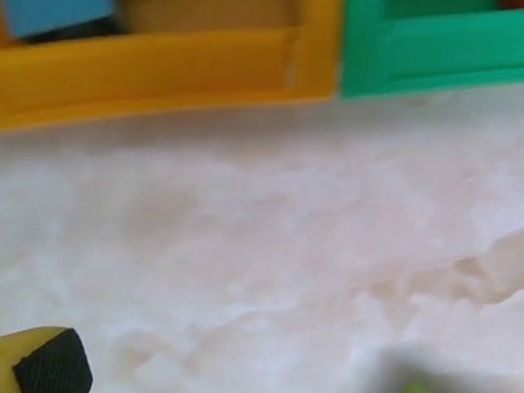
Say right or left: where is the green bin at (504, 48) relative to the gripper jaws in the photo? Right.
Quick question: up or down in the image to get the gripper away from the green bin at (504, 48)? Down.
